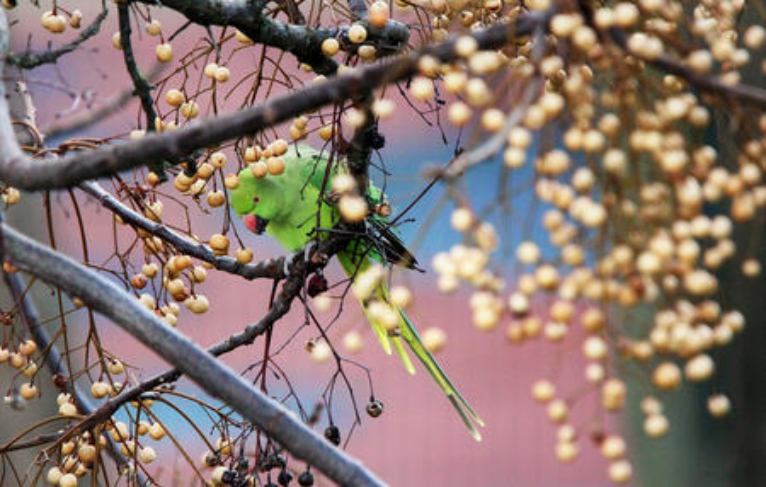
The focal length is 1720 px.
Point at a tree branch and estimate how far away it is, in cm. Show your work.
Location: (186, 242)
Edge pixels: (80, 188), (281, 278)
Apparent size = √((281 − 80)² + (278 − 188)²) = 220 px
Physical size ≈ 16.1 cm
Depth = focal length × physical size / apparent size = 1720 × 16.1 / 220 = 125.9 cm
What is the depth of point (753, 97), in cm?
86.8
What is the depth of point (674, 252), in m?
0.869
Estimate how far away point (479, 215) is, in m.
0.891
